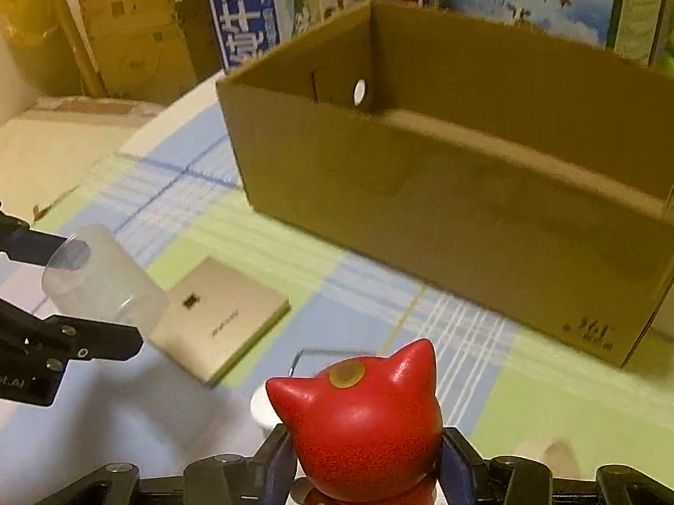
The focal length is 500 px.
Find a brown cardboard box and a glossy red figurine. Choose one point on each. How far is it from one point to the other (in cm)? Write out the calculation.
Brown cardboard box: pixel (148, 29), depth: about 103.5 cm
Glossy red figurine: pixel (366, 421), depth: about 11.5 cm
Offset in the image plane: about 96.4 cm
Depth offset = 103.5 - 11.5 = 92.0 cm
Straight-line distance = sqrt(offset in the image plane^2 + depth offset^2) = sqrt(96.4^2 + 92.0^2) = 133.3 cm
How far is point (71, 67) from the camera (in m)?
1.236
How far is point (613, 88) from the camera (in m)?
0.355
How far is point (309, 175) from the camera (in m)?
0.345
